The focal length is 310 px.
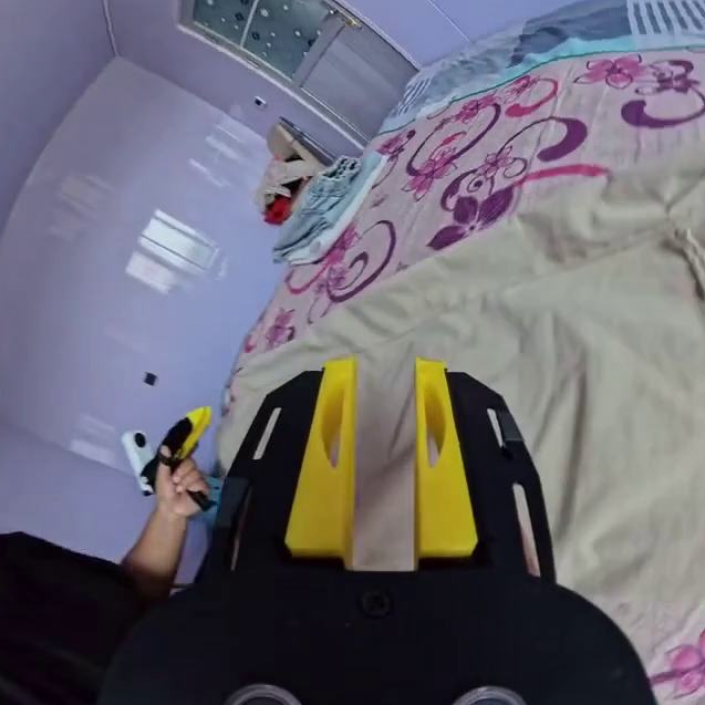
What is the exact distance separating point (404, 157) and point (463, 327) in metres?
0.543

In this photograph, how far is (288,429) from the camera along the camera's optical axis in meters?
0.088

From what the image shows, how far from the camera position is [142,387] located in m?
2.213

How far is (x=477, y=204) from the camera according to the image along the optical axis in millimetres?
371

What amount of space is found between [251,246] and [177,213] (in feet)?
2.164

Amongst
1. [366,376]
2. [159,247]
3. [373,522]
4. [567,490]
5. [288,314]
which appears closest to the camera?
[567,490]

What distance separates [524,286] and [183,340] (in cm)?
255.0

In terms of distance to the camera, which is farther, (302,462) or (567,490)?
(567,490)

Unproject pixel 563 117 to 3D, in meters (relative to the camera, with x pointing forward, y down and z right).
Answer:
(0.290, -0.324, 0.275)

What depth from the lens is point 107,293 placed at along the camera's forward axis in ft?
6.573

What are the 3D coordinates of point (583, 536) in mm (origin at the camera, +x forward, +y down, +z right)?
(144, 119, 147)

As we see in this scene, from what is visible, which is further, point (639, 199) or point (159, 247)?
point (159, 247)

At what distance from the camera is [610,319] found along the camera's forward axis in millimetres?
186

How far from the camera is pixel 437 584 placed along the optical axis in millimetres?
44

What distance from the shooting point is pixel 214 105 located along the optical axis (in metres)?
1.948

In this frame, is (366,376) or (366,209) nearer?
(366,376)

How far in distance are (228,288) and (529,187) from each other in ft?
7.980

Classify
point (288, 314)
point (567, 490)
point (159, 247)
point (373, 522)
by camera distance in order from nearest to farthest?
point (567, 490), point (373, 522), point (288, 314), point (159, 247)

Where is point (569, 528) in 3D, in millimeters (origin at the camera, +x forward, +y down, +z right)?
(155, 117, 141)

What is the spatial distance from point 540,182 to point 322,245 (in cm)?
51.0

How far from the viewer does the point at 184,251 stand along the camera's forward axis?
220.2 centimetres

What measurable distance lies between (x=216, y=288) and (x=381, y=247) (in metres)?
2.162

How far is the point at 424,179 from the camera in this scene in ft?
1.702
